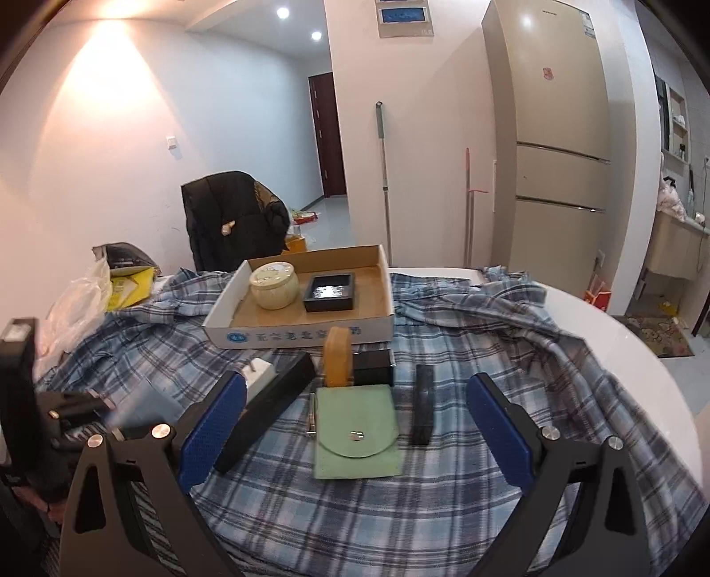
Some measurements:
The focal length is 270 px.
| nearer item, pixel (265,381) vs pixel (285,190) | pixel (265,381) |
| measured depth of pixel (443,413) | 23cm |
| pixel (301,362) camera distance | 26cm |
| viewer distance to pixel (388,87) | 125cm |
